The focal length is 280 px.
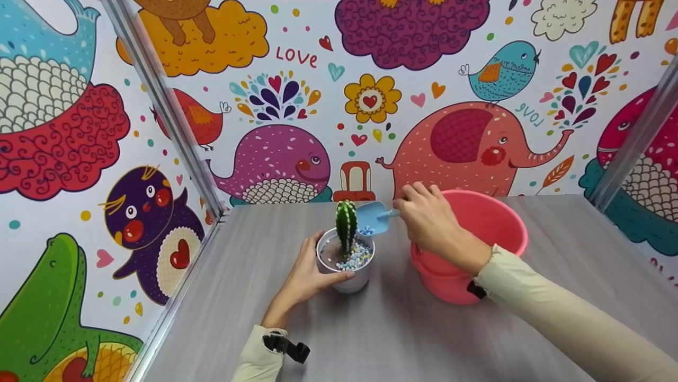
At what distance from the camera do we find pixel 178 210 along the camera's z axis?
0.784 m

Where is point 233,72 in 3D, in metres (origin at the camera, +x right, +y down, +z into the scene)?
(-0.262, -0.279, 0.680)

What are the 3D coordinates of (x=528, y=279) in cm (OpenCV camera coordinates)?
(26.0, 12.7, 37.8)

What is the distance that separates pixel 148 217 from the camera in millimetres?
666

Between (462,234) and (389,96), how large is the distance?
400mm

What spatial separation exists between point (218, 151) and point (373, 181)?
0.476 meters

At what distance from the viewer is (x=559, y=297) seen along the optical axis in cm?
35.8

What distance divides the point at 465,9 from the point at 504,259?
1.649 ft

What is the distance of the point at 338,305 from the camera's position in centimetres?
63.1

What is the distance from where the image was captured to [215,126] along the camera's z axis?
76.9 cm

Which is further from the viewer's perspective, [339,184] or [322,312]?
[339,184]

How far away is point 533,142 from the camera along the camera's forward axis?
74.8cm

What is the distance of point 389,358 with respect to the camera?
53.5 cm

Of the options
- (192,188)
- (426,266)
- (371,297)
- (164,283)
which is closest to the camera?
(426,266)

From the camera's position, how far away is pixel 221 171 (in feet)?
2.836

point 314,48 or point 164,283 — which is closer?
point 314,48

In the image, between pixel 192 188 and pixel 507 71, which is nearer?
pixel 507 71

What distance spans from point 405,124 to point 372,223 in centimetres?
29.0

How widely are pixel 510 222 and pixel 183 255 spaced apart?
0.844 metres

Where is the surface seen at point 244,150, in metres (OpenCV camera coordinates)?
(-0.280, -0.106, 0.814)

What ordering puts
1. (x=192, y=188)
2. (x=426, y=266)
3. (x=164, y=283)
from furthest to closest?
(x=192, y=188) > (x=164, y=283) > (x=426, y=266)

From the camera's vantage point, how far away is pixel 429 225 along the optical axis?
0.456 m

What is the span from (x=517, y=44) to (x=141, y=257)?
3.229ft
